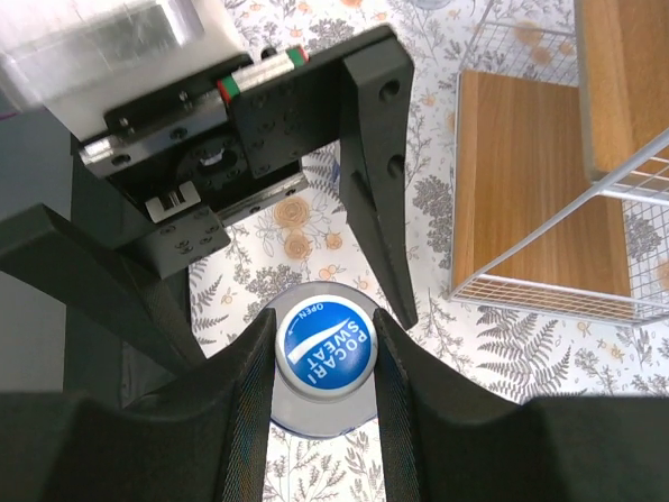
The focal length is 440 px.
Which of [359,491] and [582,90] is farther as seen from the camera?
[359,491]

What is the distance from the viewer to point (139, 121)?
139 mm

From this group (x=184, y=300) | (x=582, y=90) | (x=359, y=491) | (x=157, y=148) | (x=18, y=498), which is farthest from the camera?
(x=184, y=300)

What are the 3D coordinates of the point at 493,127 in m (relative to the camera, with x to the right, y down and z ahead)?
(0.187, -0.145, 0.523)

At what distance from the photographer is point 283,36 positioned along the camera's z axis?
1.872 ft

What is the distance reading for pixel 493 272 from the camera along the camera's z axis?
45.9 centimetres

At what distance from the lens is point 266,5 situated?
588mm

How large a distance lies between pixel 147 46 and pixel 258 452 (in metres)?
0.091

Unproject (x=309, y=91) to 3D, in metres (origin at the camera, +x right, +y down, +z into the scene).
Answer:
(-0.009, -0.054, 0.151)

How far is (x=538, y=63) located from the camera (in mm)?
578

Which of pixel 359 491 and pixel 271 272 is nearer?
pixel 359 491

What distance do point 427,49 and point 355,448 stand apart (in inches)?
19.16

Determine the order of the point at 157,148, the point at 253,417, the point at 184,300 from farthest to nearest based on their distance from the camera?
the point at 184,300
the point at 157,148
the point at 253,417

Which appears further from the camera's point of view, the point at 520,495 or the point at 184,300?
the point at 184,300

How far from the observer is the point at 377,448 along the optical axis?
0.407 metres

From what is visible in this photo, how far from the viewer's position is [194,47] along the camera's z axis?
0.125 m

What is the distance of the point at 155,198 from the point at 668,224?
56.3 cm

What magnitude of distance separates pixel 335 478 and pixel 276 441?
0.063 meters

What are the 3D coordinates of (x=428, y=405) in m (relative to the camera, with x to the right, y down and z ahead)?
(0.015, 0.025, 0.070)

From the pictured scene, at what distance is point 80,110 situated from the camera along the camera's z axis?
12.7cm

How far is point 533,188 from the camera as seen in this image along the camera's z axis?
1.633ft

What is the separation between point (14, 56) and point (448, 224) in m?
0.451

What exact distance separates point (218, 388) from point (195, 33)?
0.239 ft
